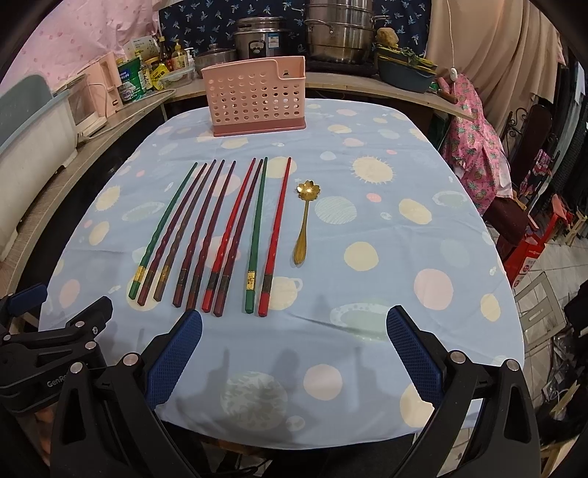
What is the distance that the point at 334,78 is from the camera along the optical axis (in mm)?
607

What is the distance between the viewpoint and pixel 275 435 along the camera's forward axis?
128 mm

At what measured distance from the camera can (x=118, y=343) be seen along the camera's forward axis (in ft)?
0.54

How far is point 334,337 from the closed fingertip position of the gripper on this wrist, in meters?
0.07

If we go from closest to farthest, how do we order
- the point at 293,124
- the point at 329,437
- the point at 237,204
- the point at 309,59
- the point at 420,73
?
the point at 329,437 < the point at 237,204 < the point at 293,124 < the point at 420,73 < the point at 309,59

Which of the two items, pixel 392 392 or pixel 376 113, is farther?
pixel 376 113

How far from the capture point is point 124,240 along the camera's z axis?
245mm

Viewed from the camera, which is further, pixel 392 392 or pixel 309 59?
pixel 309 59

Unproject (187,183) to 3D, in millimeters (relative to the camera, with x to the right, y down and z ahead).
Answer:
(-162, -96, 306)

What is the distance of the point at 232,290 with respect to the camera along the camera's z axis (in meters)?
0.20

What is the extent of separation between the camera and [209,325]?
18.4 cm

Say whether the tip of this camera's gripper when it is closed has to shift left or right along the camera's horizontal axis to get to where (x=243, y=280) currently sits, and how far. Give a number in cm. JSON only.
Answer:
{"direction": "left", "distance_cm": 5.1}

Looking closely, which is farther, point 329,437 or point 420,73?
point 420,73

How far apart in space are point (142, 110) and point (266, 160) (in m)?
0.45

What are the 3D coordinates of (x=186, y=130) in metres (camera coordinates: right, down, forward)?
(-0.255, -0.272, 0.436)

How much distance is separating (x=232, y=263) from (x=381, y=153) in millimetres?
297

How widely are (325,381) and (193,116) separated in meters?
0.65

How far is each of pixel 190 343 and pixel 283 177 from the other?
0.25 metres

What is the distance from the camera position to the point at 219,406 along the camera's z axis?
0.463ft

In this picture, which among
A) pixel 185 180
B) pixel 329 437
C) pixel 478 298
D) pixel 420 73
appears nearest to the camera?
pixel 329 437

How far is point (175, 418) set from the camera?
0.13m

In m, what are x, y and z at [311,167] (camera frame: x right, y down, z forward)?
(0.023, -0.116, 0.316)

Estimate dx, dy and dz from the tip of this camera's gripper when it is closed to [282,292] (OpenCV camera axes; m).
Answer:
(-0.013, 0.005, 0.074)

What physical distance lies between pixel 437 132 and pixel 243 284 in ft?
3.20

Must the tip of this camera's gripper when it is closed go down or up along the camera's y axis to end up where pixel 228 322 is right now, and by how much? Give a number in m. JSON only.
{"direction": "down", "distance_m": 0.029}

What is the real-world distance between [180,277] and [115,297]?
0.09 metres

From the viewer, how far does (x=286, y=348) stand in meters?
0.17
